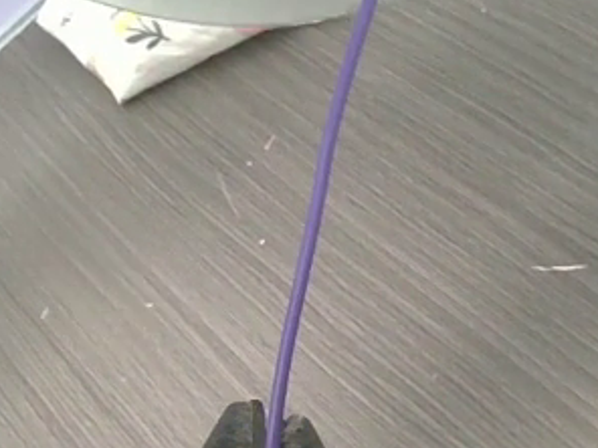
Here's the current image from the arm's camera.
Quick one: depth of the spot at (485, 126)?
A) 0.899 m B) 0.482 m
B
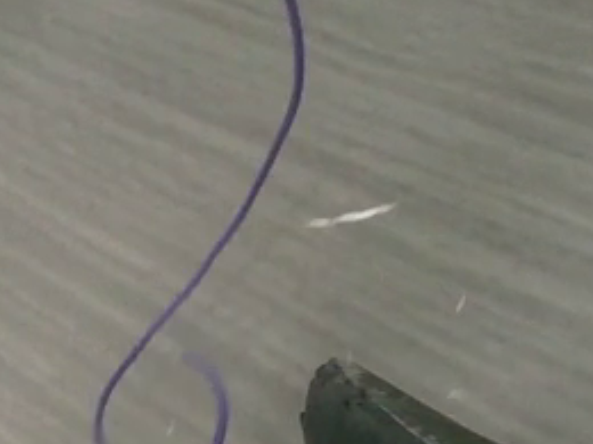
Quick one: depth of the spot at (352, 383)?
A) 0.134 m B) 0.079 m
A
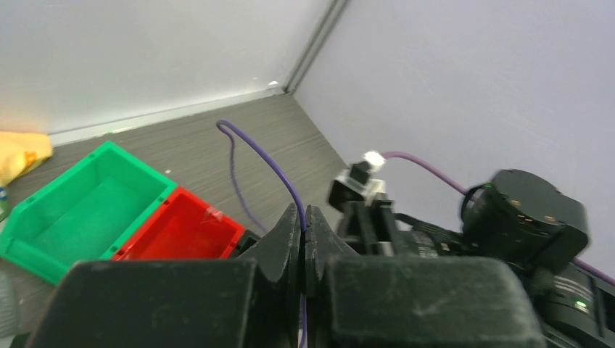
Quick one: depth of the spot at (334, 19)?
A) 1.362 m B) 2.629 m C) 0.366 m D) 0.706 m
D
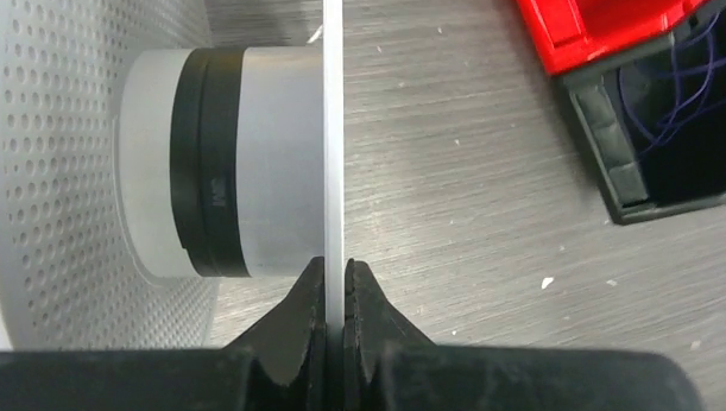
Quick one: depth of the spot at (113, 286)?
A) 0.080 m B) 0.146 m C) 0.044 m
B
